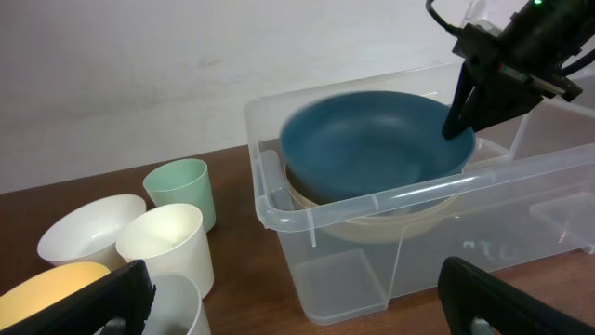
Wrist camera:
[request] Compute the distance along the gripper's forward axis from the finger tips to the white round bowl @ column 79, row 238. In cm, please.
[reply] Approximately 24.4 centimetres
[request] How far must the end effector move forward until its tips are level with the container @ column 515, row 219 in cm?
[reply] Approximately 13.3 centimetres
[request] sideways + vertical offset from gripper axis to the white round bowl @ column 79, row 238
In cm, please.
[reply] 29.2 centimetres left, then 18.7 centimetres down
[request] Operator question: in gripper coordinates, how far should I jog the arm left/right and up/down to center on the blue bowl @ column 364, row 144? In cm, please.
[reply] 8.0 centimetres right, then 6.3 centimetres down
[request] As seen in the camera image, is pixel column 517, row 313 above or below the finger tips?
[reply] Below
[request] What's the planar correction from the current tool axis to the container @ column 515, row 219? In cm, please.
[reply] 18.0 centimetres right, then 7.4 centimetres down
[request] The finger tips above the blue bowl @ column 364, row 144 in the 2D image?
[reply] No
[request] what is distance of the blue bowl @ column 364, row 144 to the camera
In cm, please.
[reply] Approximately 36.5 centimetres
